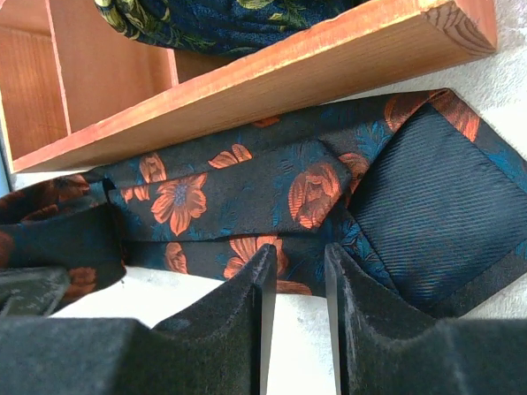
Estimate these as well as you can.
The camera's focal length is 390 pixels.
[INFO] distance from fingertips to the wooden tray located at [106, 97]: 4.9 inches.
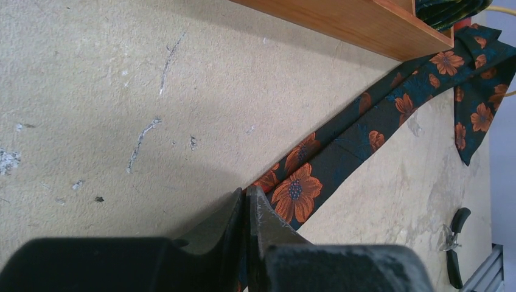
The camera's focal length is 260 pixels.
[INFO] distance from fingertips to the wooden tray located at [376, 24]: 6.0 inches.
